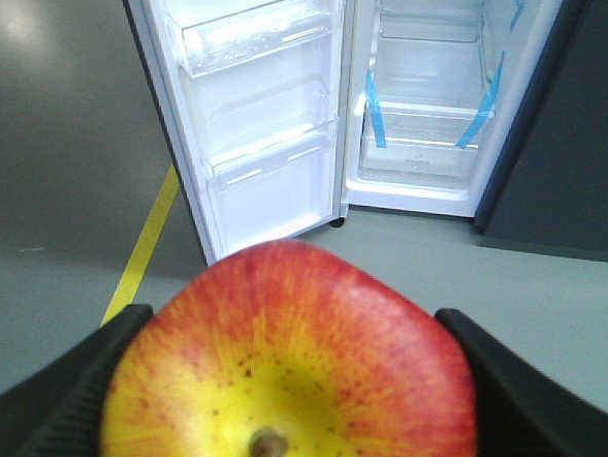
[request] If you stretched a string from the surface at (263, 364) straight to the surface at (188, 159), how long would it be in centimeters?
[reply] 91.5 cm
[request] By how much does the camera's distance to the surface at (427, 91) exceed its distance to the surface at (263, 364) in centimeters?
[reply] 128.8 cm
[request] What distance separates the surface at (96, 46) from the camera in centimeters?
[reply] 202.6 cm
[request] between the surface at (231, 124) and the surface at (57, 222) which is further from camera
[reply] the surface at (57, 222)
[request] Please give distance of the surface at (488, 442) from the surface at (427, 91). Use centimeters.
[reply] 138.5 cm
